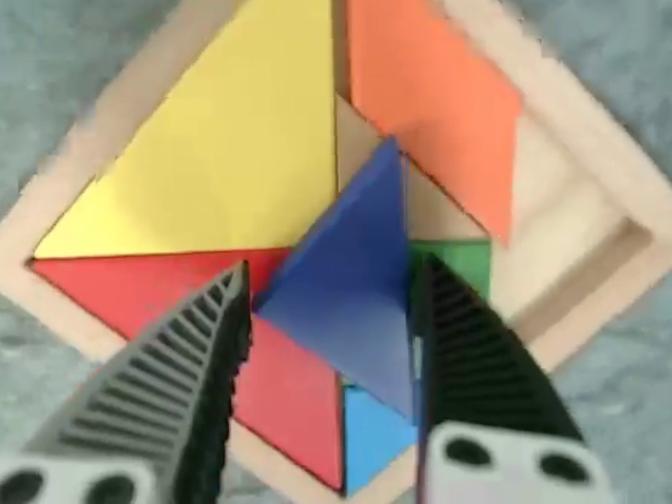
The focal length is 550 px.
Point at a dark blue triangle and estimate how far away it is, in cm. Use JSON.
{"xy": [344, 298], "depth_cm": 11.5}
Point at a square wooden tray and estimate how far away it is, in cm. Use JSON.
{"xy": [637, 239], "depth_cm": 12.0}
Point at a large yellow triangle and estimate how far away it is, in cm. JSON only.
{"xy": [225, 152], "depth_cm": 11.2}
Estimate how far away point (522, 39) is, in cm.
10.8
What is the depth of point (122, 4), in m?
0.11
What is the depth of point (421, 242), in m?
0.12
